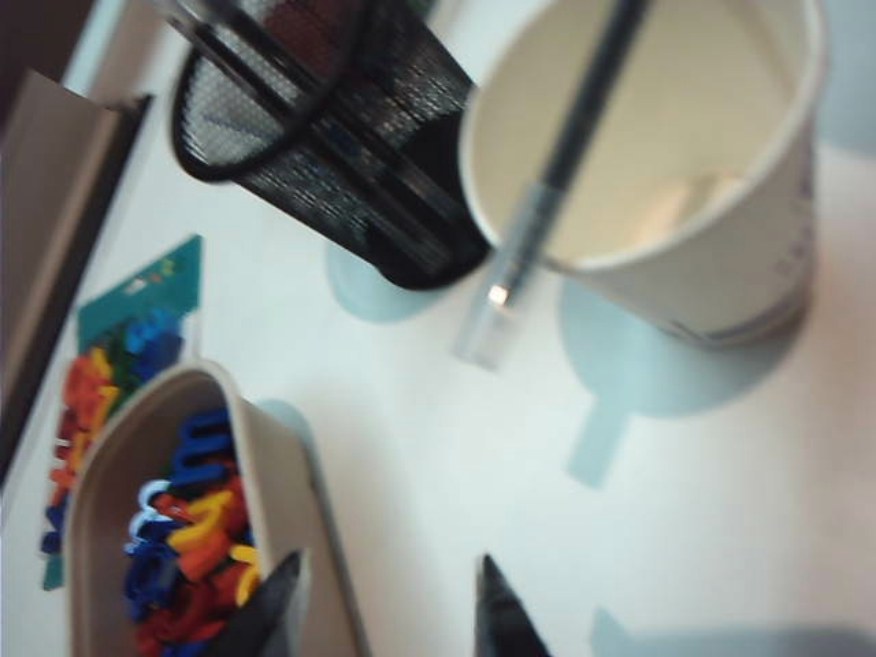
Which vertical adjustment, up or down in the camera picture, aims the jaws straight at the container at (322,132)?
Up.

How would you describe where the pen at (548,190) is, relative to the fingers, on all three gripper axes (centimetres)?
Right 2.7 cm; up 4.6 cm; forward 5.0 cm.

Should the end effector go left or right so it's aligned with the container at (322,132)?
Left.

How far ahead along the tool axis is the container at (322,132) from the TCP (centimetres)?
Approx. 11.2 cm.

